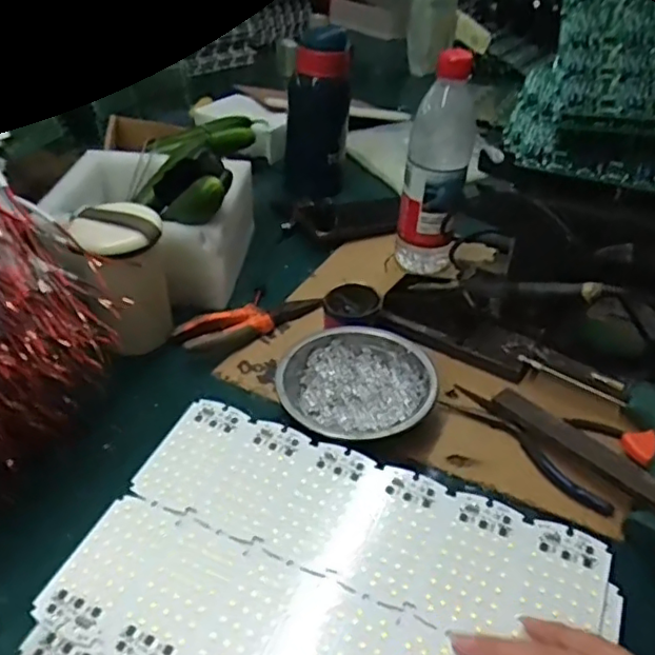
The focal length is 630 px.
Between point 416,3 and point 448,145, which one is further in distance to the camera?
point 416,3

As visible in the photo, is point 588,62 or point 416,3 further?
point 416,3

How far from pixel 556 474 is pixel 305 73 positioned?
55.3 cm

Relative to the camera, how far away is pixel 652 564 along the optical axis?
16.93 inches

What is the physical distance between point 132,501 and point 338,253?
14.32 inches

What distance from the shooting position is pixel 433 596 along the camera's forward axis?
368 millimetres

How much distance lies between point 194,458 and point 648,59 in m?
0.487

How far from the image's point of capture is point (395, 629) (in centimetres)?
35.6

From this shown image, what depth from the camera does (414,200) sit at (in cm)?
63.9

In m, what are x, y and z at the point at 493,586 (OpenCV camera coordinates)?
(0.097, 0.151, 0.371)

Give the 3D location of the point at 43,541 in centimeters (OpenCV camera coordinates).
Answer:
(-19.6, 14.8, 43.7)

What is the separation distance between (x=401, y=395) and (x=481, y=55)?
1.053 metres

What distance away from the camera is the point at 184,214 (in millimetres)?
593

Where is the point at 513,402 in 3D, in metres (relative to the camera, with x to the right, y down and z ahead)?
(0.153, 0.062, 0.520)

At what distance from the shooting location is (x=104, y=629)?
35.7cm

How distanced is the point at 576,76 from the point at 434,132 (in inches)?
5.29

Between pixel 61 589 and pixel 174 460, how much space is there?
103mm

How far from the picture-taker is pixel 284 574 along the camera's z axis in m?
0.379

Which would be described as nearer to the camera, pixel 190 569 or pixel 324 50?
pixel 190 569

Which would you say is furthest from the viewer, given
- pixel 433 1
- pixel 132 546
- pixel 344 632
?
pixel 433 1

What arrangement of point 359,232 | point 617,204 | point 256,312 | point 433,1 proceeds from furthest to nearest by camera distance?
point 433,1
point 359,232
point 256,312
point 617,204

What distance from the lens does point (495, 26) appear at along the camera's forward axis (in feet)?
4.582

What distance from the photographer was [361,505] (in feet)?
1.342
